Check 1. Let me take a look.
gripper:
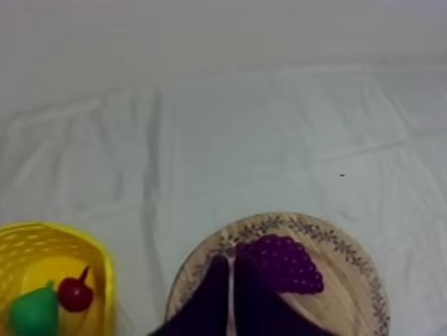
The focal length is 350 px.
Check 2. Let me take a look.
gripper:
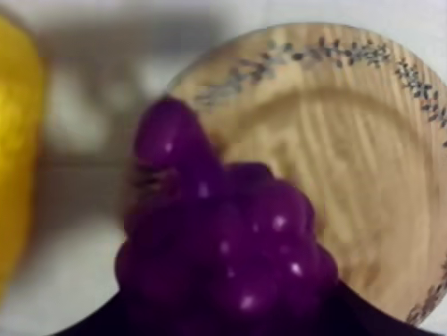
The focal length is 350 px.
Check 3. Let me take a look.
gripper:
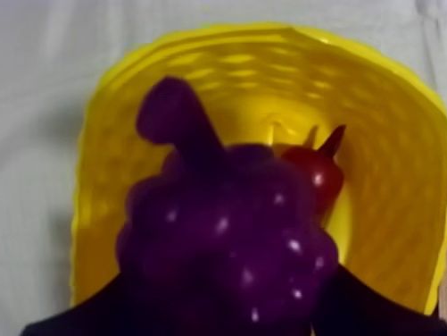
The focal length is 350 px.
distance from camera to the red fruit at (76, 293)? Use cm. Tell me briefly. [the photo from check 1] It's about 40.5cm away.
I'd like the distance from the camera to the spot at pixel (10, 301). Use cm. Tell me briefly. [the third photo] The depth is 31.5cm.
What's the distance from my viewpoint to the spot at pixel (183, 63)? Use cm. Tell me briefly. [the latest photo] Its depth is about 18.5cm.
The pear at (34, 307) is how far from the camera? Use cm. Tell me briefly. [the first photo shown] It's about 35.4cm away.
